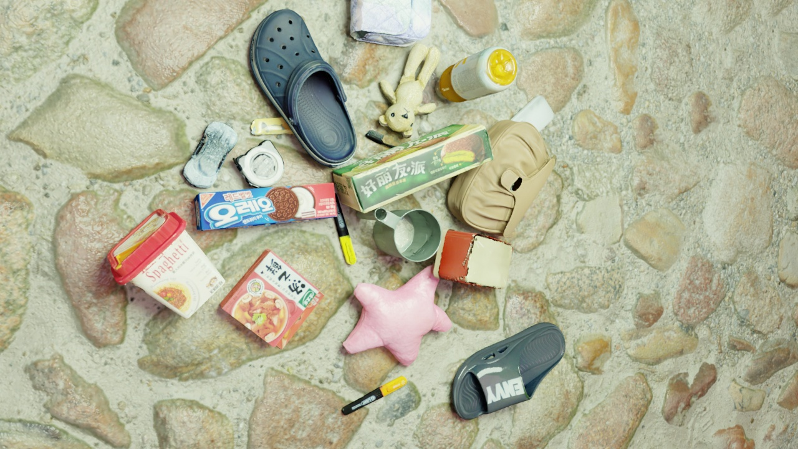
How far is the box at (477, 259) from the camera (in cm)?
97.0
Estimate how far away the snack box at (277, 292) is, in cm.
89.2
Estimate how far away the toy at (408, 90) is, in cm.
95.6
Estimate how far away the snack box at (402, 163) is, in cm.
92.4
